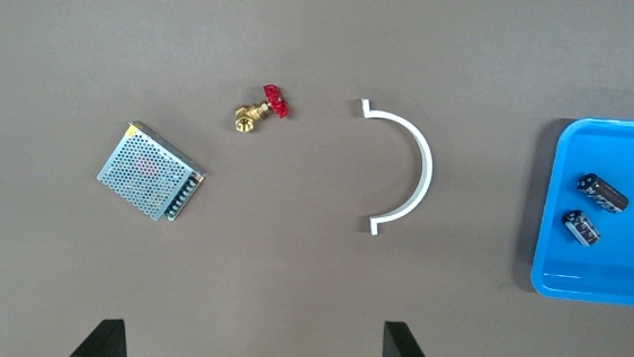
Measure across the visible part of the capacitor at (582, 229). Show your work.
Physical size ≈ 5.5 cm
Edges: (567, 212), (594, 242)
Size in pixels = √((594 − 567)² + (242 − 212)²) = 40 px
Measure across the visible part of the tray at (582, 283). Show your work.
Physical size ≈ 26.9 cm
Edges: (584, 118), (584, 301)
Size in pixels = 301 − 118 = 183 px
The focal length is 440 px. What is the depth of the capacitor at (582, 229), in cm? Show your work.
Depth = focal length × physical size / size in pixels = 440 × 5.5 / 40 = 60.5 cm
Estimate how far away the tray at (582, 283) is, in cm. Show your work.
Depth = focal length × physical size / size in pixels = 440 × 26.9 / 183 = 64.7 cm
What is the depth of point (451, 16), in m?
0.60
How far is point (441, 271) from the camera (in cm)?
67.2
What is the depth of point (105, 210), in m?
0.68
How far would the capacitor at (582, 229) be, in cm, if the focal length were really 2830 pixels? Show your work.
Depth = focal length × physical size / size in pixels = 2830 × 5.5 / 40 = 389.1 cm
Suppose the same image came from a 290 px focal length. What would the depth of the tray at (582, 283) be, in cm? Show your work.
Depth = focal length × physical size / size in pixels = 290 × 26.9 / 183 = 42.6 cm
